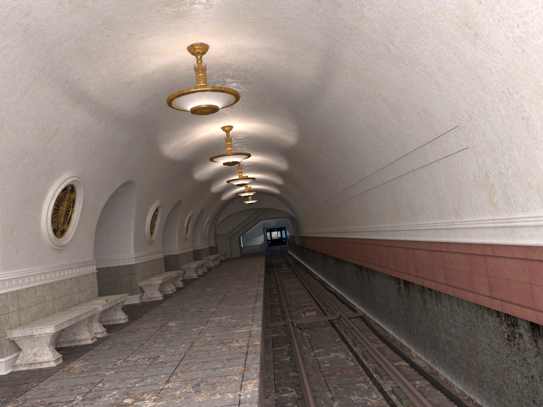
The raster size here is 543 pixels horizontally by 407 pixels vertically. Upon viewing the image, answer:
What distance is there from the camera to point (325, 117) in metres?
8.45

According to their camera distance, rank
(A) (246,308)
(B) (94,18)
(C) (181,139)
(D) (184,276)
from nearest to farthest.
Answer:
(B) (94,18), (A) (246,308), (C) (181,139), (D) (184,276)

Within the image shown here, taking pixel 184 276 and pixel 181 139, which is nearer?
pixel 181 139

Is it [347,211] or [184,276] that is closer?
[347,211]

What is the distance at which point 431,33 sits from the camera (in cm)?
413

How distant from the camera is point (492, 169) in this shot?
439 cm

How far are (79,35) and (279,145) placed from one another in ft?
27.0

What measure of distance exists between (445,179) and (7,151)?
5.20 metres

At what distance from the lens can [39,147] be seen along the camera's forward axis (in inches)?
245

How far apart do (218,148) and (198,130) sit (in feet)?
8.76

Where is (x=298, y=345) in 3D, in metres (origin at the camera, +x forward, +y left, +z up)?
(9.38, -0.53, -2.83)

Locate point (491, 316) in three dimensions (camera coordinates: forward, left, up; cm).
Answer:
(511, -239, -123)

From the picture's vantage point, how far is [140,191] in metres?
11.4

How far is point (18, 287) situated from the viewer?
624cm

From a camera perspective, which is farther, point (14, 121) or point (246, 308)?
point (246, 308)

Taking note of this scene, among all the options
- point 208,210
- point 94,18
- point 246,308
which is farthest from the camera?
point 208,210

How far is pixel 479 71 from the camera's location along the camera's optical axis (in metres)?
3.92

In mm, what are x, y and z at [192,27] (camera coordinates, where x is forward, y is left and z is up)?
(5905, 989, 2214)

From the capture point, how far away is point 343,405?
6489mm

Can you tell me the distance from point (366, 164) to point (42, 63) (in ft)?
18.1

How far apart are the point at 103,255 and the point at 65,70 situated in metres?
7.10

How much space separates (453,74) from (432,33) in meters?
0.44

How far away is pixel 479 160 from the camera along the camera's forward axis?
15.0ft
